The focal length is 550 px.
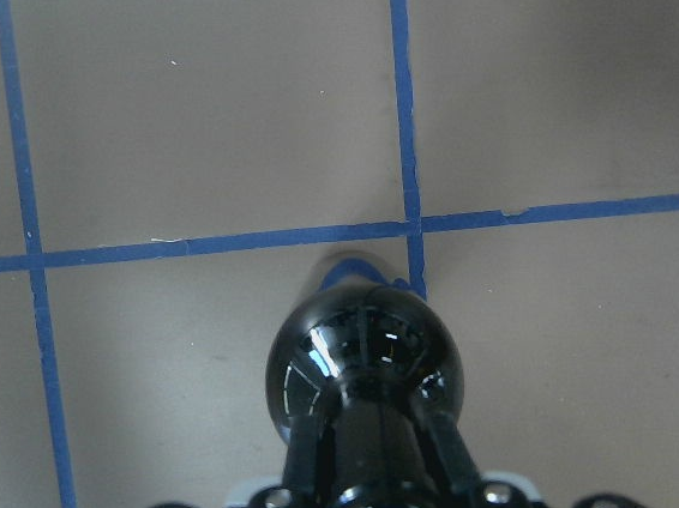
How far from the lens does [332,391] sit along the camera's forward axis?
0.560 feet

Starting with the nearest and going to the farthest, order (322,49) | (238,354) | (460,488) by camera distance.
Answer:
(460,488), (322,49), (238,354)

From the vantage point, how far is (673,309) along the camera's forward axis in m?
0.349

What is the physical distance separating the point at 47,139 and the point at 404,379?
287 millimetres

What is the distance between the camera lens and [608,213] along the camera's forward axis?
34.2 centimetres

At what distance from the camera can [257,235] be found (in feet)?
1.143

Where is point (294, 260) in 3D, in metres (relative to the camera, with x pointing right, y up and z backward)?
(-0.028, -0.004, -0.350)

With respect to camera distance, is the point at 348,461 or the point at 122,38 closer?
the point at 348,461

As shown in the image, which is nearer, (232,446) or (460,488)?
(460,488)

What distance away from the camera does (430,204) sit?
1.130 feet

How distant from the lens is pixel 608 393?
1.167ft

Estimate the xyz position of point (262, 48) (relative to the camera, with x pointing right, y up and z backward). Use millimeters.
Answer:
(-47, 126, -336)

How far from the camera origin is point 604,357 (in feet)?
1.158

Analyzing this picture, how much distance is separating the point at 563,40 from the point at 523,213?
0.351 feet

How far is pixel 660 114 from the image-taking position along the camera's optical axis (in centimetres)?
33.5

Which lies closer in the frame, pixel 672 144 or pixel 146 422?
pixel 672 144

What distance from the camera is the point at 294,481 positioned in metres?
0.123

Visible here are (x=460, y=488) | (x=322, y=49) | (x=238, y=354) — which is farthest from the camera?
(x=238, y=354)

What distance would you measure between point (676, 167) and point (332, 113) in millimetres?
213

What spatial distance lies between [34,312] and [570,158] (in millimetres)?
353

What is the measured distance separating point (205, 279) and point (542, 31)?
0.257 m

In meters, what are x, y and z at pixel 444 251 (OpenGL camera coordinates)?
(0.066, 0.002, -0.347)

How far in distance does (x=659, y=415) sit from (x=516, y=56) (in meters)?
0.244
